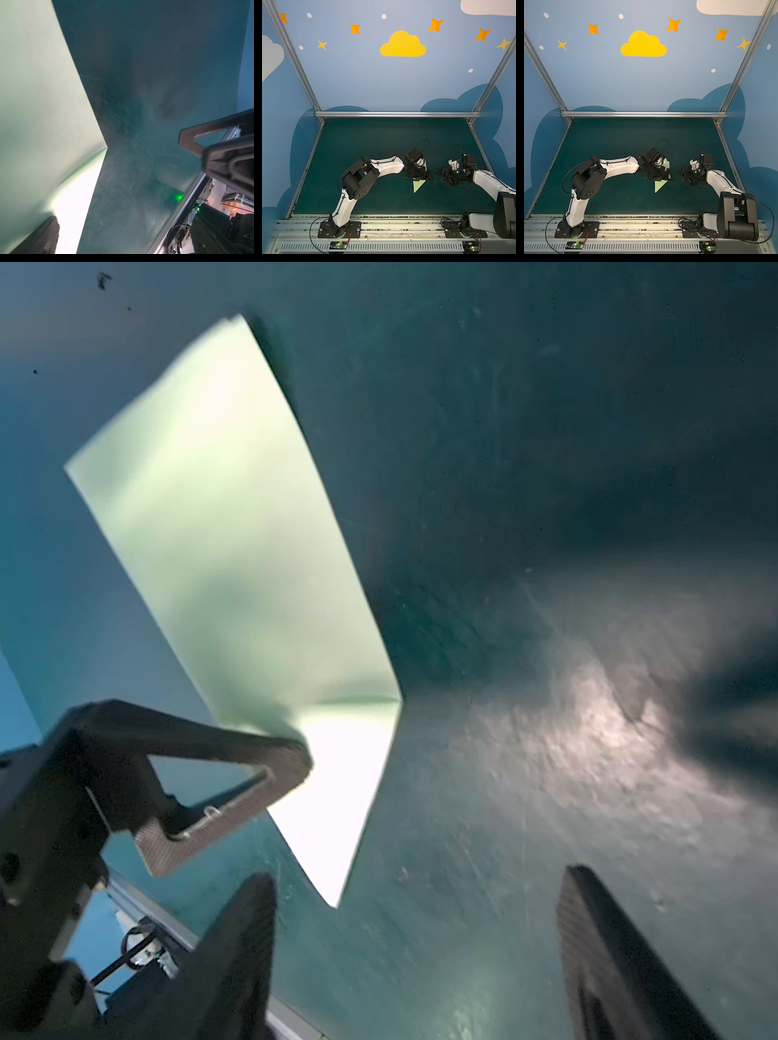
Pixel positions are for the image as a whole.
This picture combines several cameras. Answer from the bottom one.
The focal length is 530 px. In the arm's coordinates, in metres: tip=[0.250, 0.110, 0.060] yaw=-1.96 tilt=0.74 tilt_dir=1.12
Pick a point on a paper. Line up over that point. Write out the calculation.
Paper: at (231, 531)
Where the gripper would land: (532, 759)
Gap right in the image ≈ -0.110 m
Gap up in the image ≈ 0.033 m
Image right, in the arm's axes = (cos(yaw), sin(yaw)) = (cos(-1.96), sin(-1.96)) = (-0.379, -0.925)
Image up, in the arm's axes = (-sin(yaw), cos(yaw)) = (0.925, -0.379)
Move = gap right * image right + gap up * image up = -0.110 * (-0.379, -0.925) + 0.033 * (0.925, -0.379) = (0.072, 0.089) m
Goal = tip + move = (0.250, 0.110) + (0.072, 0.089) = (0.322, 0.199) m
Distance to move = sqrt(0.072^2 + 0.089^2) = 0.114 m
Already lined up (within 0.02 m)? 0.114 >= 0.02, so no
